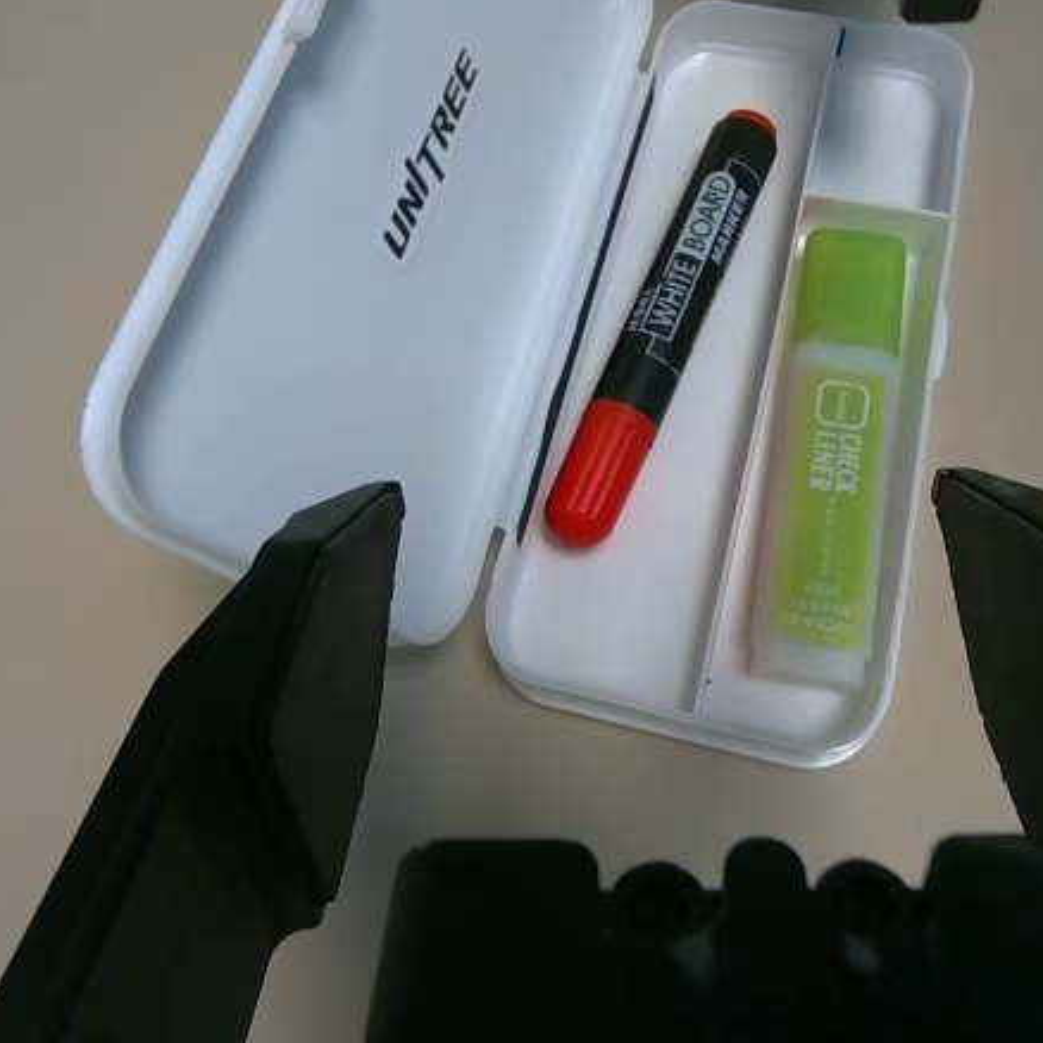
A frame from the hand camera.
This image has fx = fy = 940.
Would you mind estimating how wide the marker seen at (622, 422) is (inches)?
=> 0.6
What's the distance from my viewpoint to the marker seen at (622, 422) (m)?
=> 0.210
